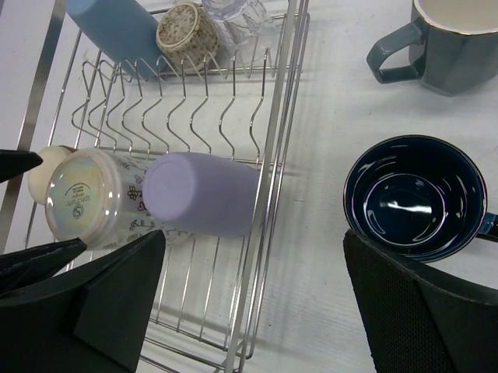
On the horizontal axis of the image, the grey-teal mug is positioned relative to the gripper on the right.
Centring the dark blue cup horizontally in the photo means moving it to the left.
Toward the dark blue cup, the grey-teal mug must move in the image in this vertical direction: down.
